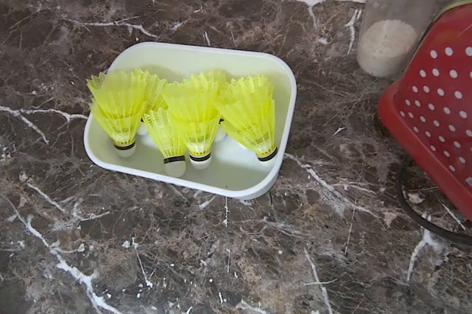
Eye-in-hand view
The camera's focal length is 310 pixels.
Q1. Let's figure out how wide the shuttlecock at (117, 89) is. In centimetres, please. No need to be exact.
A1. 6 cm

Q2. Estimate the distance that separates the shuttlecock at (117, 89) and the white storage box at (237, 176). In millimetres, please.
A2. 177 mm

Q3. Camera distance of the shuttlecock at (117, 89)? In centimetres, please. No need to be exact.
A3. 38 cm

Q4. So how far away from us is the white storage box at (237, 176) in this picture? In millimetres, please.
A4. 388 mm

